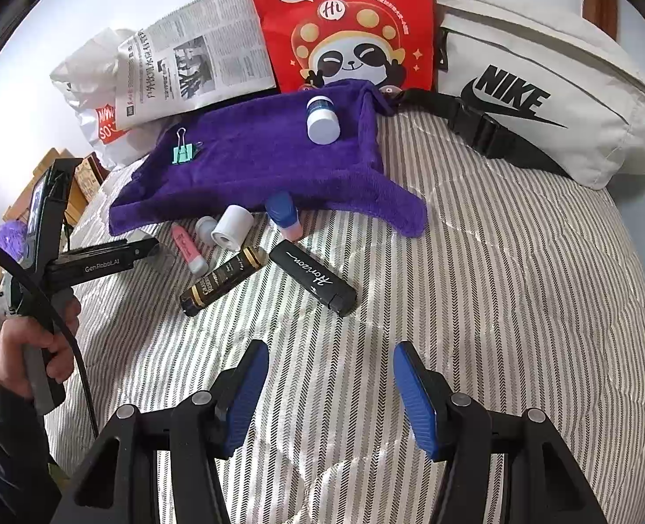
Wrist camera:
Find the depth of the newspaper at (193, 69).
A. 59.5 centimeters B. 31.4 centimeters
B
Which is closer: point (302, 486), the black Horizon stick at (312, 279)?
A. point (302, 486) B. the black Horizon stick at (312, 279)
A
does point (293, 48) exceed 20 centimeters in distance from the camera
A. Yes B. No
A
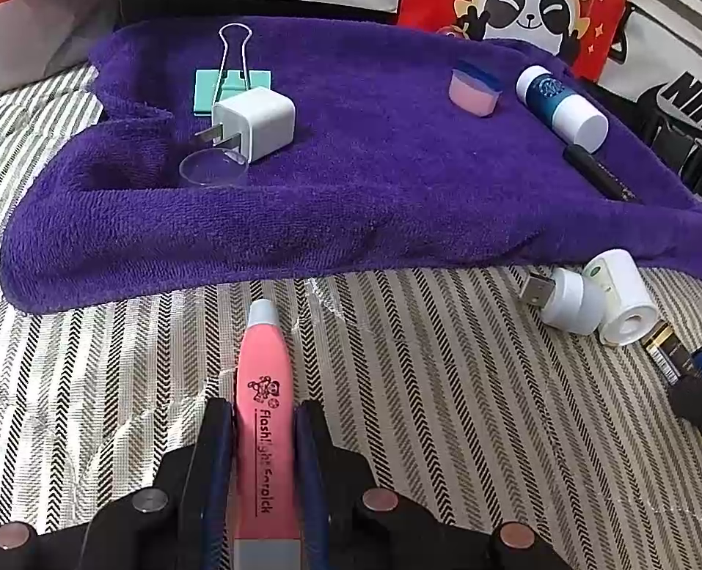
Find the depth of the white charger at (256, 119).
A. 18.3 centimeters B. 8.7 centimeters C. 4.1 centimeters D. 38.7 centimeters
A
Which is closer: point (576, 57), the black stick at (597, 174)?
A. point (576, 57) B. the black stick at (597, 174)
B
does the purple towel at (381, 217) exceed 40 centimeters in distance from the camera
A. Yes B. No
B
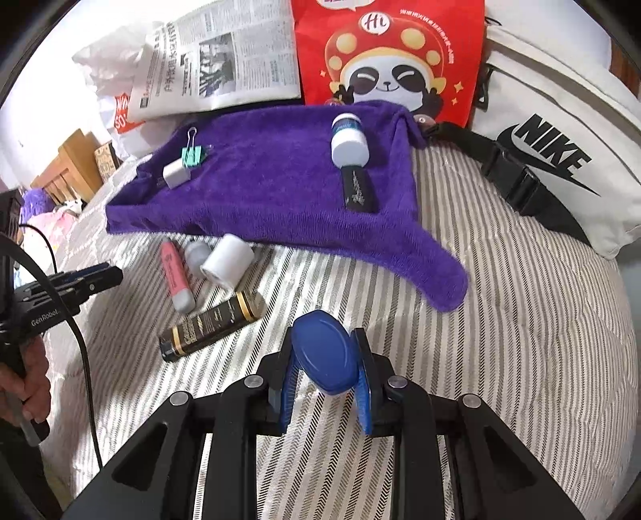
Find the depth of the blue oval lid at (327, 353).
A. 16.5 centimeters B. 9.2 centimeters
B
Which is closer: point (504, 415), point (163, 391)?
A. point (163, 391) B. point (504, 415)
B
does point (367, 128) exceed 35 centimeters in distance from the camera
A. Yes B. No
B
